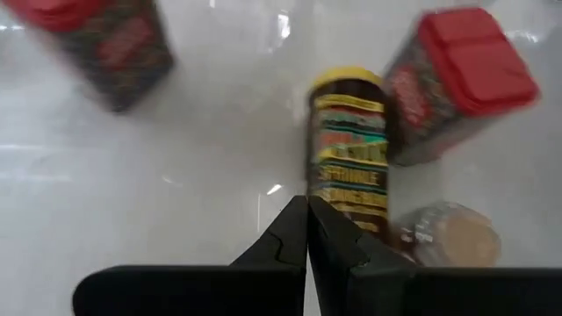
For this photo, is the surface at (x=479, y=77) or the surface at (x=499, y=203) closer to the camera?
The surface at (x=479, y=77) is the nearer one.
Estimate depth: the surface at (x=452, y=236). Answer in centimeters.
Around 13.5cm.
For this image, determine the depth of the surface at (x=452, y=43). Answer in centimeters.
Maybe 14.4cm.
